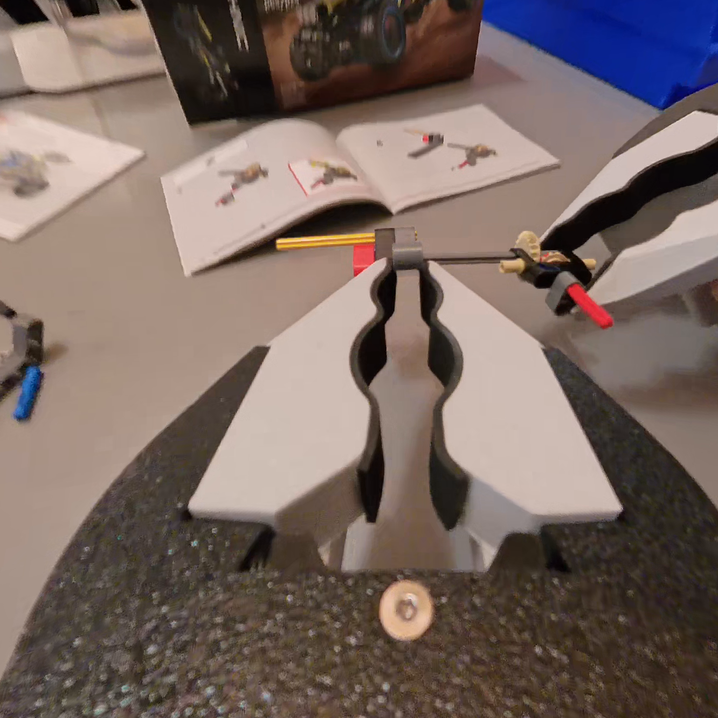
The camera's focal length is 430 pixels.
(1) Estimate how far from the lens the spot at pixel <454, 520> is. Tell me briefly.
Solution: Around 79 mm.
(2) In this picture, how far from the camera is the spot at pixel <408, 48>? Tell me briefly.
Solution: 334 mm.
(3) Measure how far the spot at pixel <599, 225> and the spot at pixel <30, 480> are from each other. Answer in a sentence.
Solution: My estimate is 251 mm.
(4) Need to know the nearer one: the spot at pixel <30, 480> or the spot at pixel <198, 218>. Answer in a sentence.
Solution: Pretty sure it's the spot at pixel <30, 480>.
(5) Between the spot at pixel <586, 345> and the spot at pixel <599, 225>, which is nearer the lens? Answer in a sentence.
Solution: That would be the spot at pixel <599, 225>.
